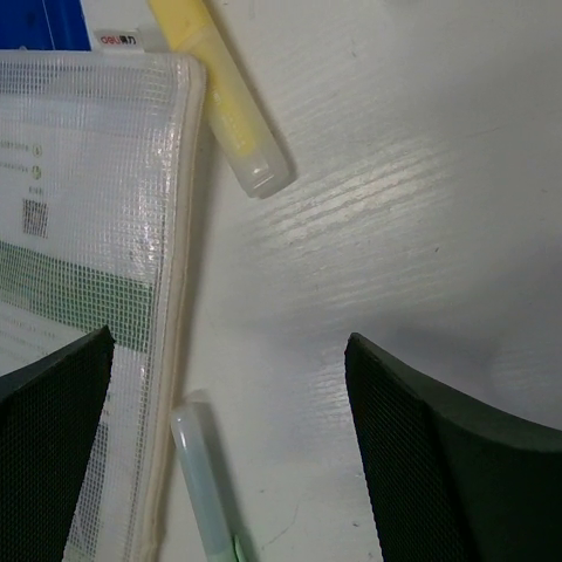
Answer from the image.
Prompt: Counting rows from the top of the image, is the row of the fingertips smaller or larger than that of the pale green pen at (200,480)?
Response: smaller

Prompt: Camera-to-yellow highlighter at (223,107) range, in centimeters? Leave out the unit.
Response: 20.4

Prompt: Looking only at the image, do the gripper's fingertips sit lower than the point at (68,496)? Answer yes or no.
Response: no

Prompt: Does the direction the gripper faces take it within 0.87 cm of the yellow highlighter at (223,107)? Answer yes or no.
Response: no

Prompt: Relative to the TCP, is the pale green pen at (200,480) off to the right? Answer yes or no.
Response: no

